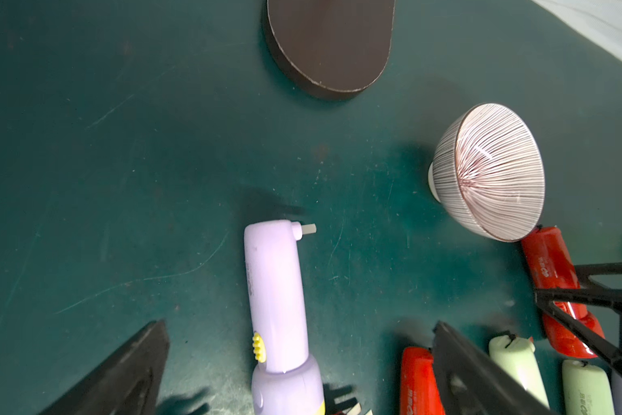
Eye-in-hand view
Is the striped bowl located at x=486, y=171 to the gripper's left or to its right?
right

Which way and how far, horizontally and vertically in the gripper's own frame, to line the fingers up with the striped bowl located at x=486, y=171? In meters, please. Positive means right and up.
(0.188, -0.023)

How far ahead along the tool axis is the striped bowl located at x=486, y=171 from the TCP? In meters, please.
0.188

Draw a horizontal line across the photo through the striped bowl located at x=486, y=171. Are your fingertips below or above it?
below

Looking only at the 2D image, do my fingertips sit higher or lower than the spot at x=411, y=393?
higher

